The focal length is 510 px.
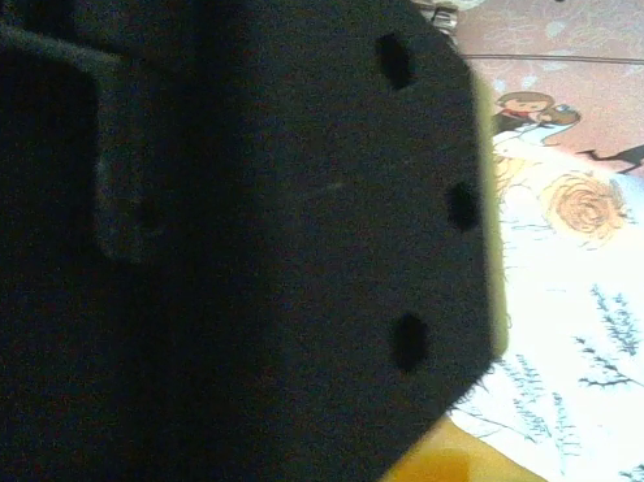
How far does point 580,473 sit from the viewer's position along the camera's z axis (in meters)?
0.144

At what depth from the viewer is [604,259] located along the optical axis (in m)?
0.160

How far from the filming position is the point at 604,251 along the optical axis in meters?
0.160

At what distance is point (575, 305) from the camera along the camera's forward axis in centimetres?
15.5

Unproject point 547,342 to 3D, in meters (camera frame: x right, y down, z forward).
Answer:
(0.068, 0.031, 0.152)

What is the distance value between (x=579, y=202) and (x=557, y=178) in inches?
0.41

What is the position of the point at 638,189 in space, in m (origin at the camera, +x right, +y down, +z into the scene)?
(0.106, -0.017, 0.167)

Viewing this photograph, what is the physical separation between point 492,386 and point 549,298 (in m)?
0.033

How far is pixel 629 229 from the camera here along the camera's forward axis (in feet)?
0.535

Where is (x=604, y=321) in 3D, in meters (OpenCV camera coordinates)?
(0.087, 0.025, 0.155)

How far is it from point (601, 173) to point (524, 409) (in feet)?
0.269

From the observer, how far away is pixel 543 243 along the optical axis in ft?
0.523

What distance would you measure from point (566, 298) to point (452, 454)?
0.103 meters

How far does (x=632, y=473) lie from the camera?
0.476 feet

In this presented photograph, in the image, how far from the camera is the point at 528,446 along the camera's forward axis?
0.145m

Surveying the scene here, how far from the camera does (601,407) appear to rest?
0.149 m

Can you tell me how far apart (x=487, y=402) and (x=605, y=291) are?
0.173 ft
